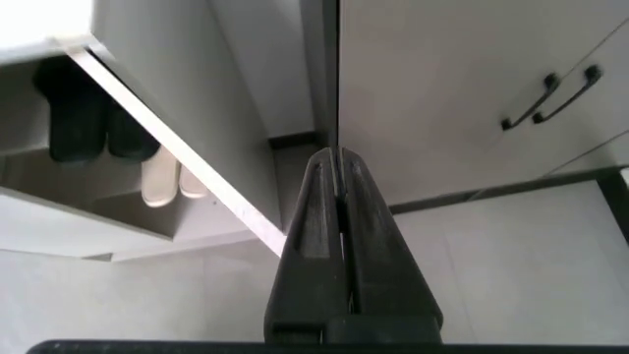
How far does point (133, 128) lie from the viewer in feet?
1.427

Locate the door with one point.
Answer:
(197, 98)

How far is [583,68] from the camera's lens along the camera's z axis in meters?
0.383

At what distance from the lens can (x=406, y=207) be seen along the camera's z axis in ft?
3.227

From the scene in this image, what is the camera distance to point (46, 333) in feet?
3.218

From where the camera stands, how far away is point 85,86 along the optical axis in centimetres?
44.2
